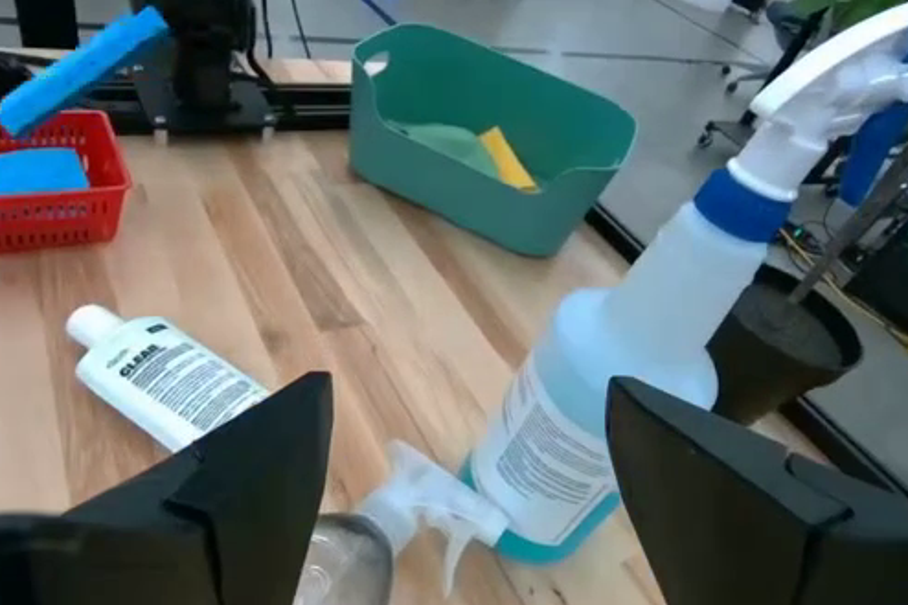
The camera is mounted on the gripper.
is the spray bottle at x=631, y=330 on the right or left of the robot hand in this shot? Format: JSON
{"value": "right"}

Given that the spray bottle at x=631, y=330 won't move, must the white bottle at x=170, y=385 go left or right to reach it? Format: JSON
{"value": "right"}

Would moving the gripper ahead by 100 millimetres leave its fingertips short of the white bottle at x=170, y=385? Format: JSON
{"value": true}

